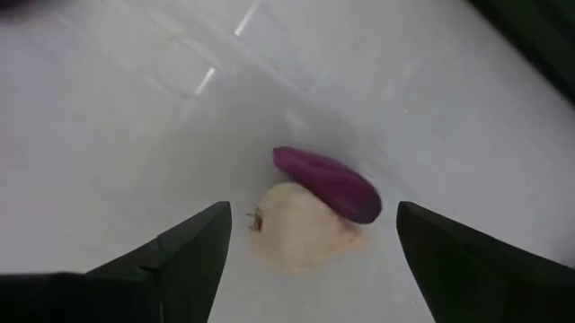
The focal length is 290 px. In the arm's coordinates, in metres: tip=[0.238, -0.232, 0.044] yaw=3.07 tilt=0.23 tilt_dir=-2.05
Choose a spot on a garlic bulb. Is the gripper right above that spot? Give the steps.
Garlic bulb: pixel (301, 235)
Going straight down, the gripper lands at: (306, 195)
Offset right in the picture ≈ -0.003 m
Offset up in the picture ≈ -0.016 m
Picture right, in the arm's axes = (cos(yaw), sin(yaw)) = (cos(3.07), sin(3.07)) = (-0.997, 0.072)
Picture up, in the arm's axes = (-sin(yaw), cos(yaw)) = (-0.072, -0.997)
Move = offset right × picture right + offset up × picture up = -0.003 × (-0.997, 0.072) + (-0.016) × (-0.072, -0.997) = (0.004, 0.016) m
New position = tip + move = (0.238, -0.232) + (0.004, 0.016) = (0.242, -0.216) m
Length of the move = √(0.004² + 0.016²) = 0.016 m
Lined up (within 0.02 m)? 0.016 < 0.02, so yes
